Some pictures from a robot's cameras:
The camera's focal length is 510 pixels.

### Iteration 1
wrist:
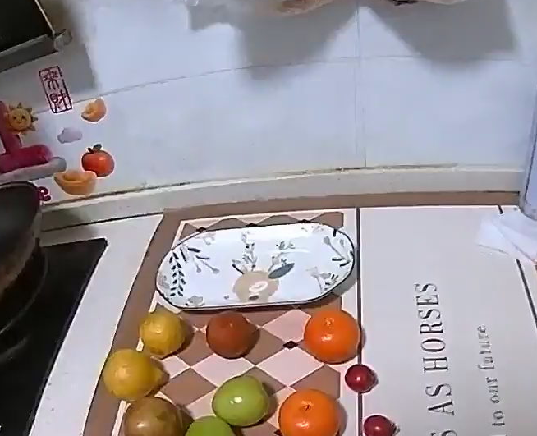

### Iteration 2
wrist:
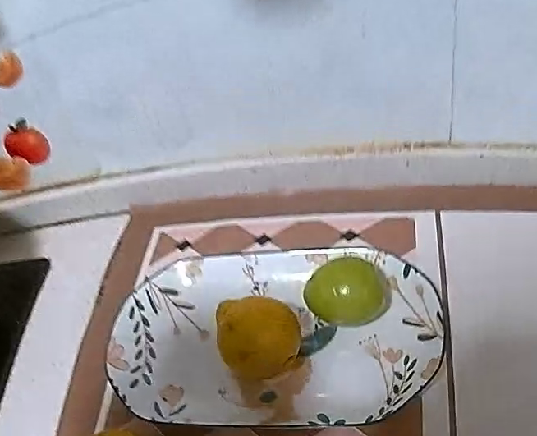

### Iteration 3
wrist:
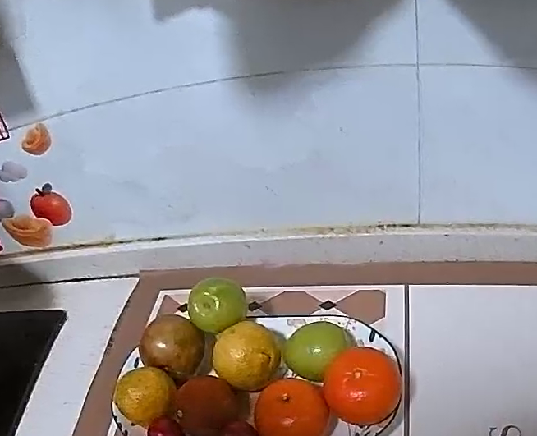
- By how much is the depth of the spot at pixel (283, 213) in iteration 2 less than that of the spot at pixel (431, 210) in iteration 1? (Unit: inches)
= 9.9
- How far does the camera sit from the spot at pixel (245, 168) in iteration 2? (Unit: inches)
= 20.4
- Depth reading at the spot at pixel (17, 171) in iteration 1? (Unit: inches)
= 34.5
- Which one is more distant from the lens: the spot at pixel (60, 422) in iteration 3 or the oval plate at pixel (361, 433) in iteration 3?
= spot at pixel (60, 422) in iteration 3
